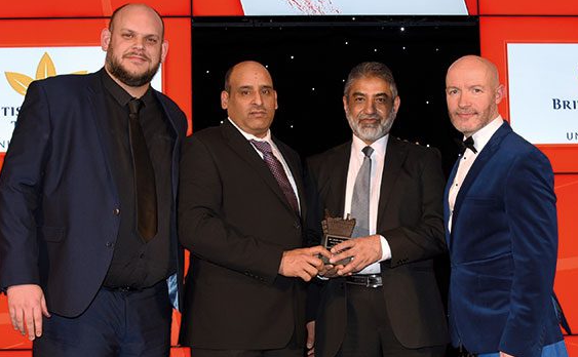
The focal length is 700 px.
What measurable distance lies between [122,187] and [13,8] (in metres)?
2.25

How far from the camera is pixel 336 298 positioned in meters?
2.95

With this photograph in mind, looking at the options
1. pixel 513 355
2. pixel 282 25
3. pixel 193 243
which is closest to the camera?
pixel 513 355

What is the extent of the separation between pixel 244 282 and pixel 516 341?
1.08 metres

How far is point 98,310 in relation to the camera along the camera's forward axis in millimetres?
2497

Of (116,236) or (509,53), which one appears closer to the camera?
(116,236)

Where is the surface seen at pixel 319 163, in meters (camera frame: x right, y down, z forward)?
(0.14, -0.07, 3.25)

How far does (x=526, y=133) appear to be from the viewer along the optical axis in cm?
416

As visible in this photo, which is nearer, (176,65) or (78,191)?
(78,191)

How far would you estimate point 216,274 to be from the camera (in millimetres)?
2854

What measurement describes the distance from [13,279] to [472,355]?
160cm

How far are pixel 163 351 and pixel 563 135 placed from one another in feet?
9.05

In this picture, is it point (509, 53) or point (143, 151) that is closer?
point (143, 151)

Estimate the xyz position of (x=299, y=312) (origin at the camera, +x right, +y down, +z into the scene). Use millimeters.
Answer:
(43, 554, 2902)

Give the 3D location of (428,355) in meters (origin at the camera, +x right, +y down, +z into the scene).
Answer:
(0.58, 0.74, 2.90)

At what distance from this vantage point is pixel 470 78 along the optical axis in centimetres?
261

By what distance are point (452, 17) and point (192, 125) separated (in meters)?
1.69

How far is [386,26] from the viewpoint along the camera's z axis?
4.17 m

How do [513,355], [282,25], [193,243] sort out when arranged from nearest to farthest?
[513,355] → [193,243] → [282,25]

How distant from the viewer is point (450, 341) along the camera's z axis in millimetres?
3039

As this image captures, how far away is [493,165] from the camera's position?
7.98 feet

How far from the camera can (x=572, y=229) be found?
13.7 ft
